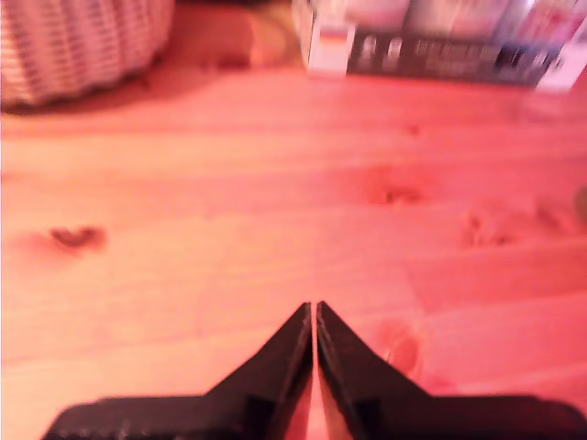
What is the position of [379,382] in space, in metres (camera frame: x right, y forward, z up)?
(0.016, 0.080, -0.031)

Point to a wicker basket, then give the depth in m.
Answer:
[74, 47], 0.309 m

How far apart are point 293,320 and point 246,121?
0.29 m

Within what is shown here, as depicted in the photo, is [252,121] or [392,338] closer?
[392,338]

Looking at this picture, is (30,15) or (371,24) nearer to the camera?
(30,15)

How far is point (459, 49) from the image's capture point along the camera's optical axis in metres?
0.42

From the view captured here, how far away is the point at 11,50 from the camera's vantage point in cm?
28.5

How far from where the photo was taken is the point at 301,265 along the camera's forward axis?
28.4 centimetres

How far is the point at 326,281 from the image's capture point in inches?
10.94

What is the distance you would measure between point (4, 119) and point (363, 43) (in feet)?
1.06

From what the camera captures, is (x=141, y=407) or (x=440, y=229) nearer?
(x=141, y=407)

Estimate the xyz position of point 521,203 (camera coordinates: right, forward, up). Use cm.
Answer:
(18.9, 35.0, 1.7)

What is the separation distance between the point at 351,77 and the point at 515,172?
186mm

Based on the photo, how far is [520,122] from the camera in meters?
0.42

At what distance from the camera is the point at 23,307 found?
24.1cm

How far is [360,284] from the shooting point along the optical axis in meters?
0.28

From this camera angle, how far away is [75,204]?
0.29 m

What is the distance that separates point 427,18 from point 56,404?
0.43 metres
